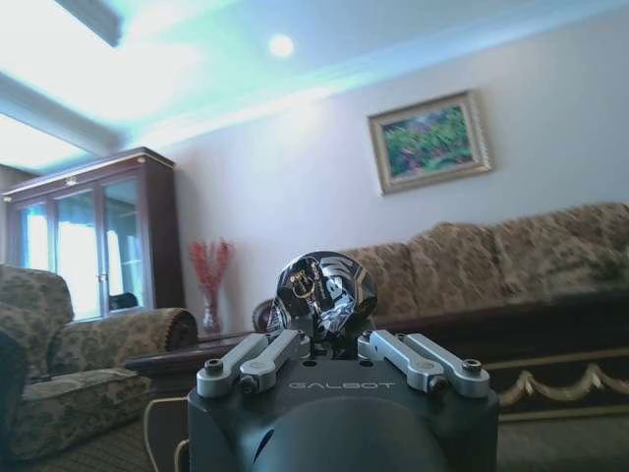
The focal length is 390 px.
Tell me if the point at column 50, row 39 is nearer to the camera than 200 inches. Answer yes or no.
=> Yes
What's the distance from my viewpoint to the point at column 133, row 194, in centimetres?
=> About 319.6 centimetres
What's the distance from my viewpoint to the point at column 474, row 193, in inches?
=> About 109.6 inches
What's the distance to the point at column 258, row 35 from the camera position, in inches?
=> About 109.3 inches
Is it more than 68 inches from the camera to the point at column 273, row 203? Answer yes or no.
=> Yes
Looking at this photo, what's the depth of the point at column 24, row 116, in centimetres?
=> About 305.3 centimetres
